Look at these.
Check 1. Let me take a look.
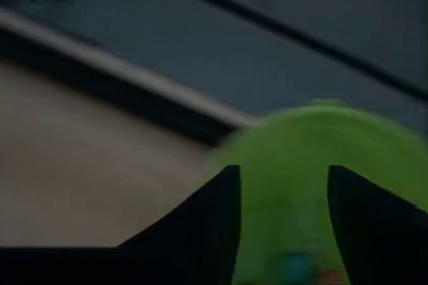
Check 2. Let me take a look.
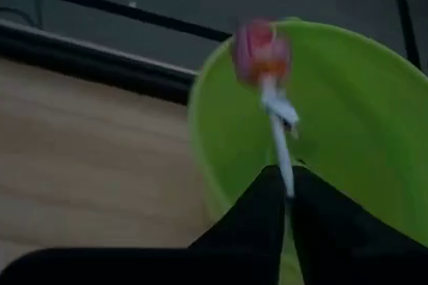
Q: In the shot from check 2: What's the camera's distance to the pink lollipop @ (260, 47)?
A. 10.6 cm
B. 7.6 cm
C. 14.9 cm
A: A
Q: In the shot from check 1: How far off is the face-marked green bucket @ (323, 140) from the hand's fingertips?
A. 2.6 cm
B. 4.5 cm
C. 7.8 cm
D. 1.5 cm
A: C
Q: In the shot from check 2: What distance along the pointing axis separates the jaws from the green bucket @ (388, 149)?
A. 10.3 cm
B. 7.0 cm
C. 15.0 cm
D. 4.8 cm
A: A
